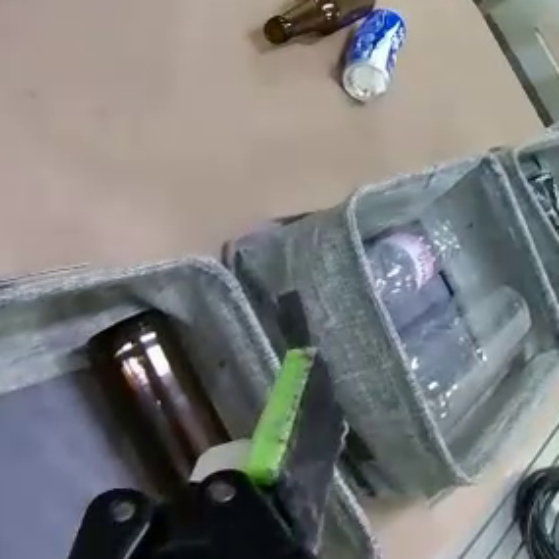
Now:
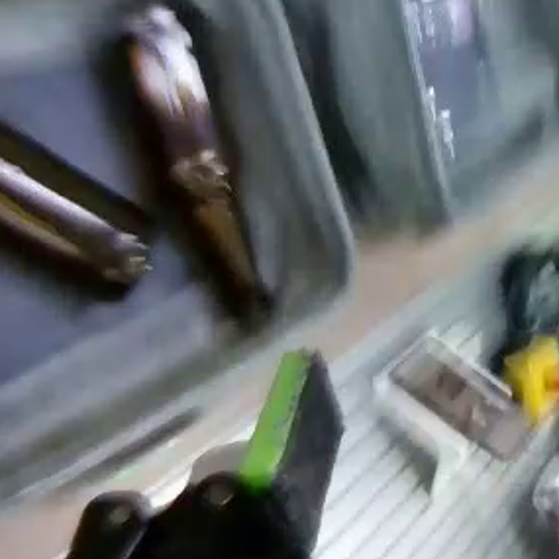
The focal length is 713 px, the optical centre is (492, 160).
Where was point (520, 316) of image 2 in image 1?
[542, 549]
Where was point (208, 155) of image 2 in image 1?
hidden
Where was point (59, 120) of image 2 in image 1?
[57, 448]
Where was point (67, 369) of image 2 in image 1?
out of view
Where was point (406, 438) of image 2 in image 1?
out of view
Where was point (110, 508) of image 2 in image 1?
on the gripper
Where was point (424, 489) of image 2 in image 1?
out of view
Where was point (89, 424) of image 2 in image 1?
out of view
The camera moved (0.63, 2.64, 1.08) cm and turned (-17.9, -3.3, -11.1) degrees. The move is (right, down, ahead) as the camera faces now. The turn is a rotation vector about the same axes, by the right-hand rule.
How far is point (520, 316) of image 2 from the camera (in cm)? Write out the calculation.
Match in image 1: (542, 549)
Lens distortion: too large to triangulate
Estimated depth ≈ 89.0 cm
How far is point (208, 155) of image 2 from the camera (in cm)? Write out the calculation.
Match in image 1: hidden, so can't triangulate
Estimated depth ≈ 36.4 cm
